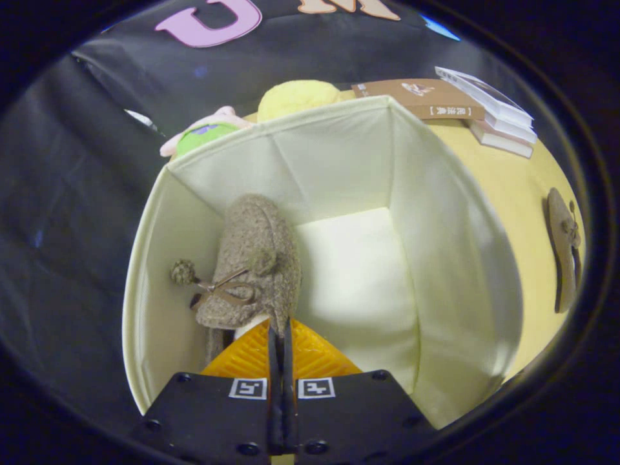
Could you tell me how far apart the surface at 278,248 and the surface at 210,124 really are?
Roughly 30.7 centimeters.
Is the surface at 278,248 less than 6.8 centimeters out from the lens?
no
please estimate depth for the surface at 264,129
That's 13.8 centimeters.
